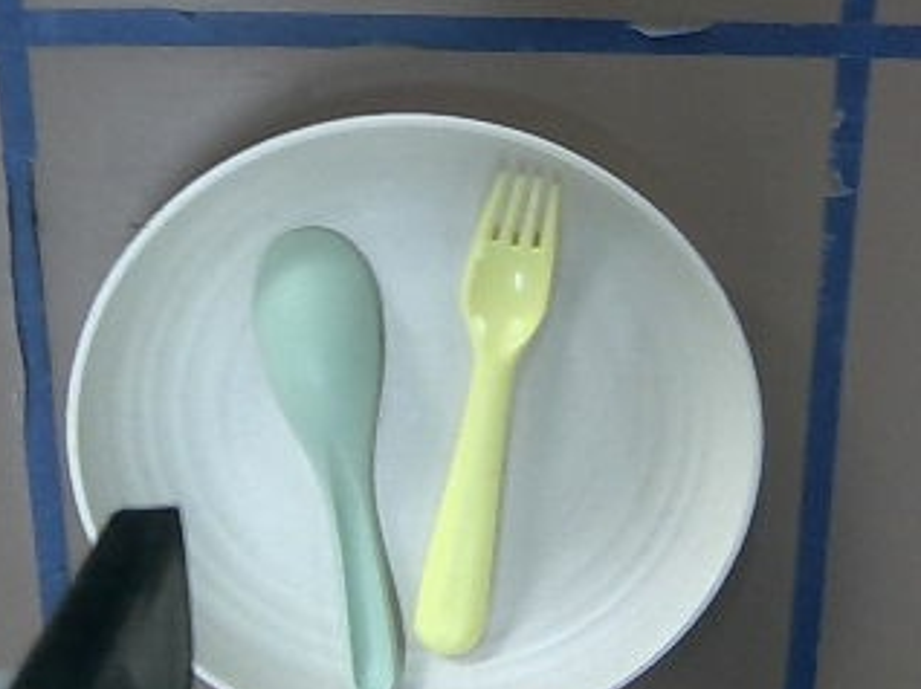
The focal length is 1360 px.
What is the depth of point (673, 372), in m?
0.41
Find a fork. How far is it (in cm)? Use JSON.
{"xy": [516, 230], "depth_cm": 39.1}
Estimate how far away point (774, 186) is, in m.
0.40
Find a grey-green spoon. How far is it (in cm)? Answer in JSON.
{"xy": [317, 316], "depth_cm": 38.5}
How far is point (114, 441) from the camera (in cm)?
39.0
